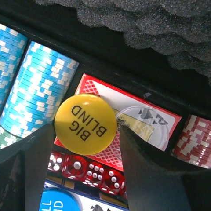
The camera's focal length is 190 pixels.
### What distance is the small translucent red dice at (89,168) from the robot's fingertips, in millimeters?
44

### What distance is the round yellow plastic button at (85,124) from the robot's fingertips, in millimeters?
4

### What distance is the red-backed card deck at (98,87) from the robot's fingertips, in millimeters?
35

